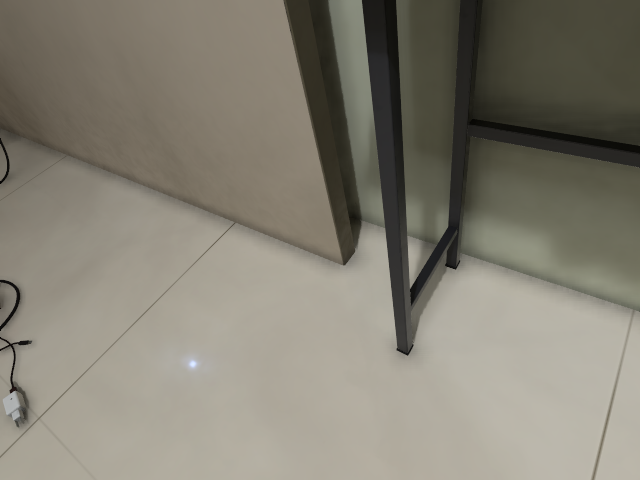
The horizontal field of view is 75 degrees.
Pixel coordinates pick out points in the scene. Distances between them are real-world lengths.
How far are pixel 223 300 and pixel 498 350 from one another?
1.720 ft

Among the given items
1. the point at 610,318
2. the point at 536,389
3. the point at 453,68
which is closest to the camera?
the point at 453,68

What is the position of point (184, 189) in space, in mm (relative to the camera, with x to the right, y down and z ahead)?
(-343, -128, 1053)

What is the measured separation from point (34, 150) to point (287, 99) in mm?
1309

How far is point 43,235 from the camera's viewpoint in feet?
3.693

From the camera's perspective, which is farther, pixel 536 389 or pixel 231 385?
pixel 231 385

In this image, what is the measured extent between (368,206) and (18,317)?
0.818 m

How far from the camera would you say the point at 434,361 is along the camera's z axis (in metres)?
0.686

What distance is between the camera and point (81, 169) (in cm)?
133.0

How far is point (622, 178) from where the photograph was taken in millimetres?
547

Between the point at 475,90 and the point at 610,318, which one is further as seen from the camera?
the point at 610,318

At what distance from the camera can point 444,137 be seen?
0.661 m

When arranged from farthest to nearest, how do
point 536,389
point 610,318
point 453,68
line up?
point 610,318, point 536,389, point 453,68

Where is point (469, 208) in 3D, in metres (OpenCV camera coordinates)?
(0.264, -0.056, 0.733)

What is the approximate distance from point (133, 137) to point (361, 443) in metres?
0.851

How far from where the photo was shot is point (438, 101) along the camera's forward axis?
62.3 centimetres

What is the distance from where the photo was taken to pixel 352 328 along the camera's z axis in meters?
0.756

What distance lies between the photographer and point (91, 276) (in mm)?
979

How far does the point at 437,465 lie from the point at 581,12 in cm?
59.0

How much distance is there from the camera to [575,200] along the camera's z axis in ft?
1.992

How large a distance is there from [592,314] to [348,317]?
409 millimetres

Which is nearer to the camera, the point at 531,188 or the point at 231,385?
the point at 531,188

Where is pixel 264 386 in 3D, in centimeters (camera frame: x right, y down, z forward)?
(-9.5, 25.1, 71.1)
